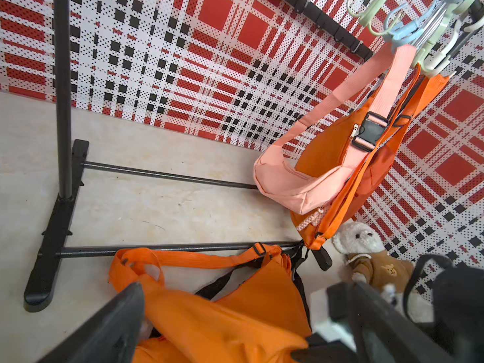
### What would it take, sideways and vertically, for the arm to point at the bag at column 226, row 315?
0.9 inches left and 6.7 inches down.

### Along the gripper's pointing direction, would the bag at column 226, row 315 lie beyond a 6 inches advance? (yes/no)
No.

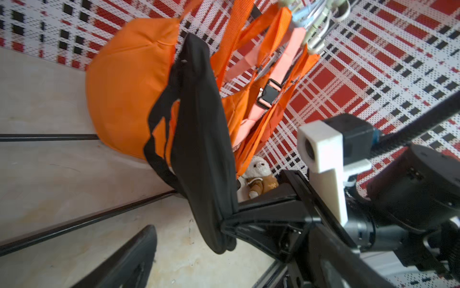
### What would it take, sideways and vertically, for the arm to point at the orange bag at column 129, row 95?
5.6 inches left and 1.7 inches up.

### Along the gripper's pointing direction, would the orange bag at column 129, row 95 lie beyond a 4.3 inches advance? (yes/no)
Yes.

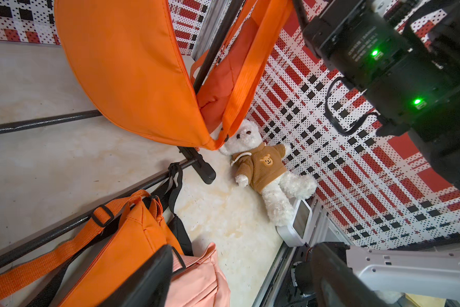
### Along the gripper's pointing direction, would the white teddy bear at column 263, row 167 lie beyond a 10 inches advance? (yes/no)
Yes.

